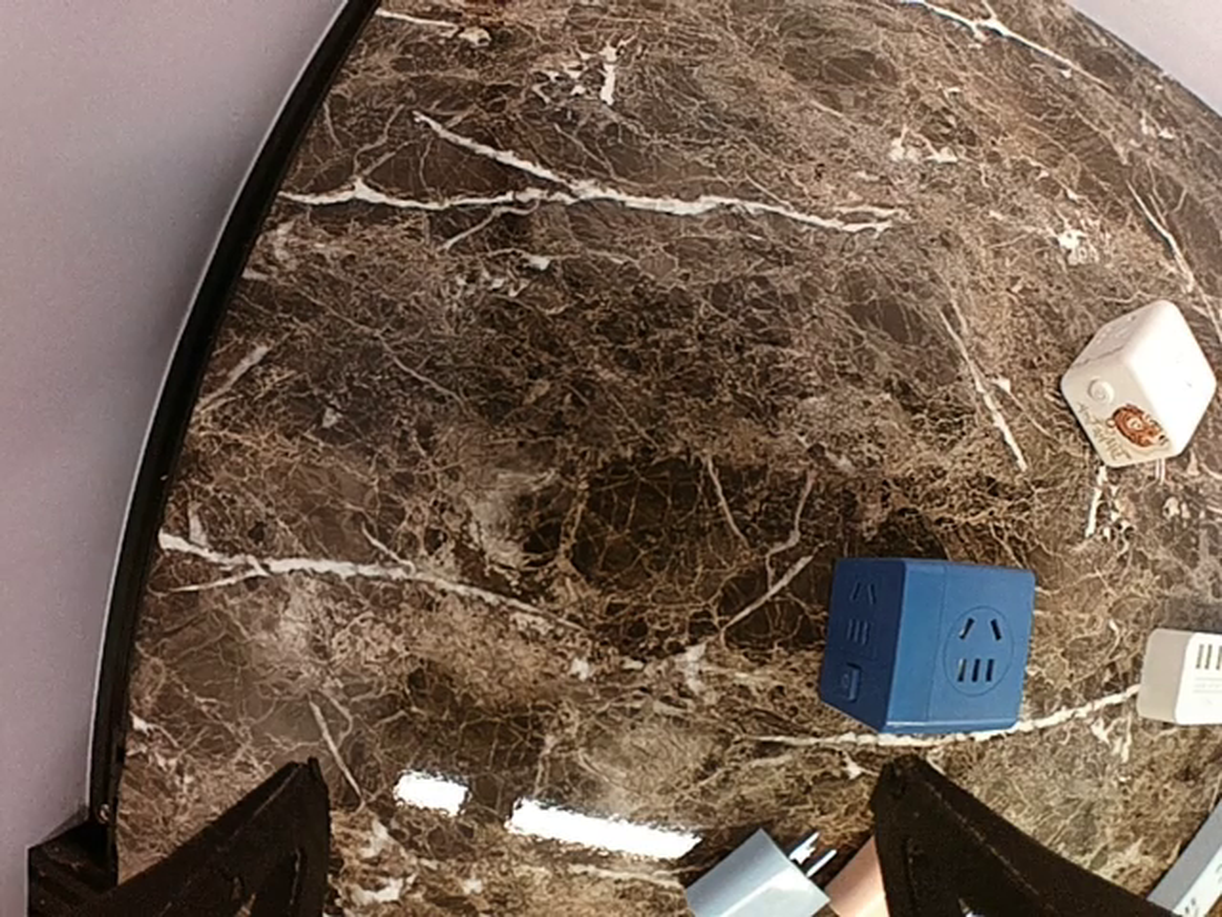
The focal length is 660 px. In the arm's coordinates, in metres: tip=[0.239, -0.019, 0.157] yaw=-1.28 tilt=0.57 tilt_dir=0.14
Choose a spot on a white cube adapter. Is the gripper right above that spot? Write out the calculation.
White cube adapter: pixel (1138, 390)
Going straight down, the gripper lands at: (570, 662)
Gap right in the image ≈ 0.248 m
Gap up in the image ≈ 0.099 m
Image right, in the arm's axes = (cos(yaw), sin(yaw)) = (cos(-1.28), sin(-1.28)) = (0.287, -0.958)
Image up, in the arm's axes = (-sin(yaw), cos(yaw)) = (0.958, 0.287)
Move = gap right × image right + gap up × image up = 0.248 × (0.287, -0.958) + 0.099 × (0.958, 0.287) = (0.166, -0.209) m
Target = tip + move = (0.239, -0.019) + (0.166, -0.209) = (0.405, -0.228) m
Length of the move = √(0.166² + (-0.209)²) = 0.267 m
Lined up (within 0.02 m)? 0.267 ≥ 0.02, so no
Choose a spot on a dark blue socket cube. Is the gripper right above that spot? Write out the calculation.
Dark blue socket cube: pixel (927, 635)
Going straight down, the gripper lands at: (570, 662)
Gap right in the image ≈ 0.114 m
Gap up in the image ≈ 0.010 m
Image right, in the arm's axes = (cos(yaw), sin(yaw)) = (cos(-1.28), sin(-1.28)) = (0.287, -0.958)
Image up, in the arm's axes = (-sin(yaw), cos(yaw)) = (0.958, 0.287)
Move = gap right × image right + gap up × image up = 0.114 × (0.287, -0.958) + 0.010 × (0.958, 0.287) = (0.042, -0.106) m
Target = tip + move = (0.239, -0.019) + (0.042, -0.106) = (0.281, -0.125) m
Length of the move = √(0.042² + (-0.106)²) = 0.114 m
Lined up (within 0.02 m)? 0.114 ≥ 0.02, so no
